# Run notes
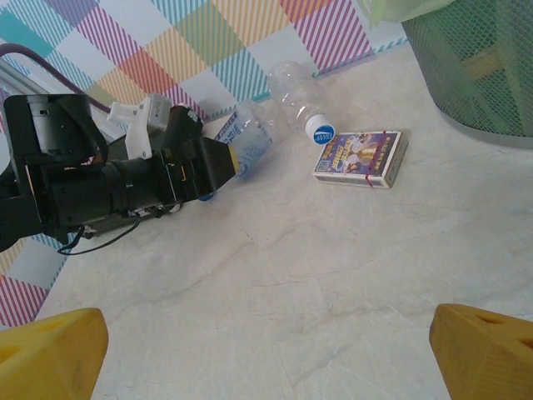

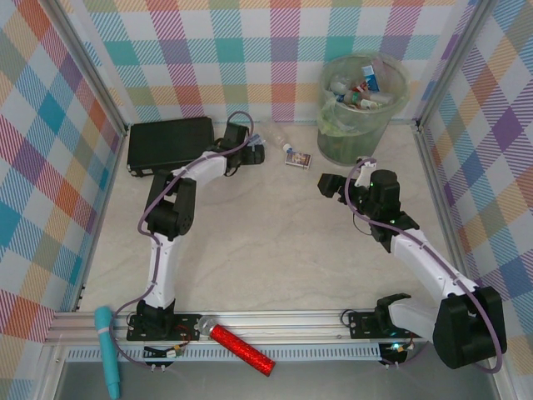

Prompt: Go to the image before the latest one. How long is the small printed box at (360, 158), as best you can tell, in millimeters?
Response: approx. 89 mm

